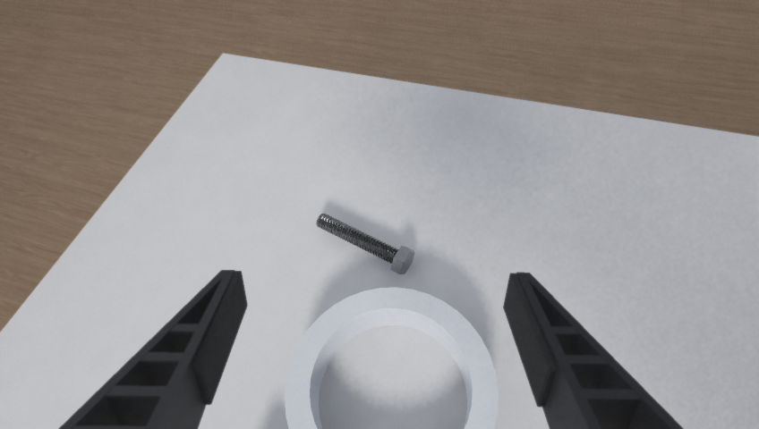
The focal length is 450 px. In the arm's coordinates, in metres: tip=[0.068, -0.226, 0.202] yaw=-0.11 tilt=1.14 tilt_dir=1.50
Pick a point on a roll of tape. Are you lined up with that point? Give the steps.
Roll of tape: at (382, 314)
Going straight down, the gripper lands at: (394, 401)
Gap right in the image ≈ -0.005 m
Gap up in the image ≈ 0.041 m
Image right, in the arm's axes = (cos(yaw), sin(yaw)) = (cos(-0.11), sin(-0.11)) = (0.994, -0.110)
Image up, in the arm's axes = (-sin(yaw), cos(yaw)) = (0.110, 0.994)
Move = gap right × image right + gap up × image up = -0.005 × (0.994, -0.110) + 0.041 × (0.110, 0.994) = (0.000, 0.041) m
Target = tip + move = (0.068, -0.226) + (0.000, 0.041) = (0.068, -0.185) m
Distance to move = √(0.000² + 0.041²) = 0.041 m
Lined up (within 0.02 m)? 0.041 ≥ 0.02, so no
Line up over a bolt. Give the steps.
Bolt: at (368, 243)
Going straight down, the gripper lands at: (394, 401)
Gap right in the image ≈ -0.014 m
Gap up in the image ≈ 0.087 m
Image right, in the arm's axes = (cos(yaw), sin(yaw)) = (cos(-0.11), sin(-0.11)) = (0.994, -0.110)
Image up, in the arm's axes = (-sin(yaw), cos(yaw)) = (0.110, 0.994)
Move = gap right × image right + gap up × image up = -0.014 × (0.994, -0.110) + 0.087 × (0.110, 0.994) = (-0.004, 0.088) m
Target = tip + move = (0.068, -0.226) + (-0.004, 0.088) = (0.064, -0.138) m
Distance to move = √((-0.004)² + 0.088²) = 0.088 m
Already lined up (within 0.02 m)? 0.088 ≥ 0.02, so no
